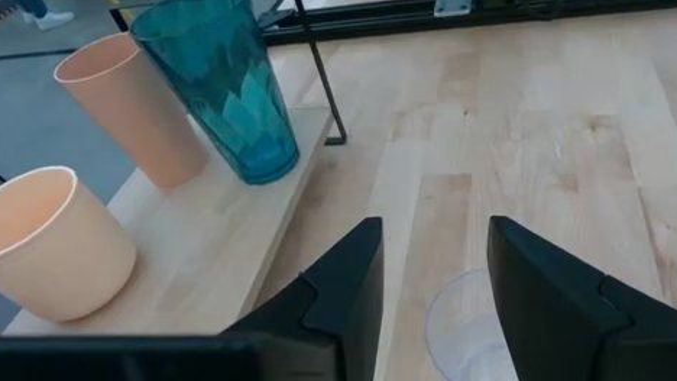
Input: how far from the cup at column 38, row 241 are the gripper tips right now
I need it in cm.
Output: 30.0
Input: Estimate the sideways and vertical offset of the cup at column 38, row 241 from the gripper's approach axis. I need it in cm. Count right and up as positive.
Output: (-23.5, -9.3)
